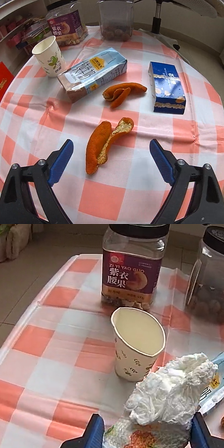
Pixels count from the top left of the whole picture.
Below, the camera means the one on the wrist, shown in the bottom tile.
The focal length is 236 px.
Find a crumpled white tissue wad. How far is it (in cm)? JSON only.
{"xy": [163, 412], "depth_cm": 10.9}
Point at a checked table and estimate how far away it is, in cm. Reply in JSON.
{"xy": [45, 377], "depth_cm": 31.7}
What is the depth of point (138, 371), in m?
0.303
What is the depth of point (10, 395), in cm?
29.1
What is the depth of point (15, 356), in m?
0.329
